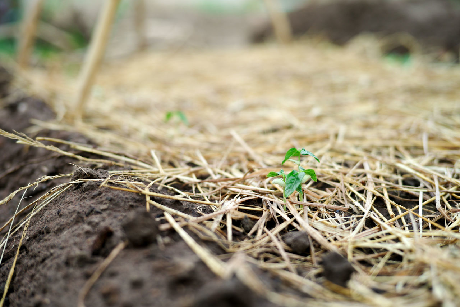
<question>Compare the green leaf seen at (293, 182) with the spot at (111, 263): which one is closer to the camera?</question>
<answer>The spot at (111, 263)</answer>
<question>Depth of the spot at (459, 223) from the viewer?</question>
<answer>Around 40.6 cm</answer>
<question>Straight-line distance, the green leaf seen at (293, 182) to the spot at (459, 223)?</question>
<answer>Around 20.6 cm</answer>
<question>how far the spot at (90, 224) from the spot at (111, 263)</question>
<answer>Around 6.7 cm</answer>
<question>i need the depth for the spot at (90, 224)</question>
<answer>Around 37.8 cm</answer>
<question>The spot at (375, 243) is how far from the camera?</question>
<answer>Around 38.1 cm</answer>
